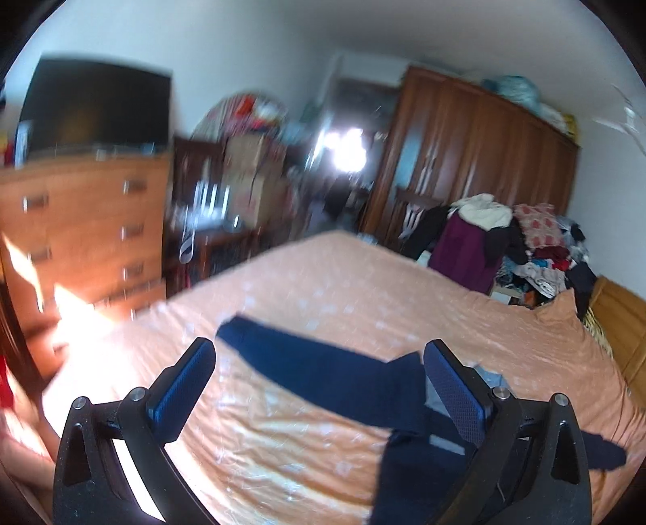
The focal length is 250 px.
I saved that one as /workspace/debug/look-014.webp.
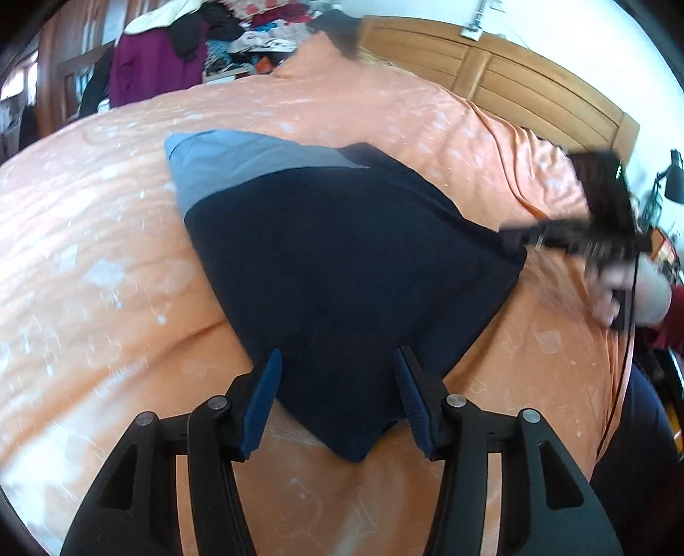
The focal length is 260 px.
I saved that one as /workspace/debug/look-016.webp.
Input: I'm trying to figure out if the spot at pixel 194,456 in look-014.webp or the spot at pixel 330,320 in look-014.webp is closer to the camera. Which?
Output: the spot at pixel 194,456 in look-014.webp
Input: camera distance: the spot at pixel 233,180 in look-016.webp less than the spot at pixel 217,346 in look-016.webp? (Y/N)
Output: N
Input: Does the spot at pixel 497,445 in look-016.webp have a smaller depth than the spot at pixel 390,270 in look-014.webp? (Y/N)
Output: Y
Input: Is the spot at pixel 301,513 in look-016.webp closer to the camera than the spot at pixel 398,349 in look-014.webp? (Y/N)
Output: Y
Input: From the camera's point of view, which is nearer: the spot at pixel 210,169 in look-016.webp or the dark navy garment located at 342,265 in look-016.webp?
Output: the dark navy garment located at 342,265 in look-016.webp
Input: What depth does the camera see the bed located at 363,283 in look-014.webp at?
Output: 101.1 cm
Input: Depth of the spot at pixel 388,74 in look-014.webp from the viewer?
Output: 212.3 cm
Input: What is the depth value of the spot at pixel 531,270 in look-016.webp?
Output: 25.0 cm
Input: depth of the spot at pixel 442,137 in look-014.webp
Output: 188.3 cm
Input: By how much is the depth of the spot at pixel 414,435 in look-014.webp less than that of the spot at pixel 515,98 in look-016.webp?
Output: 29.6 cm
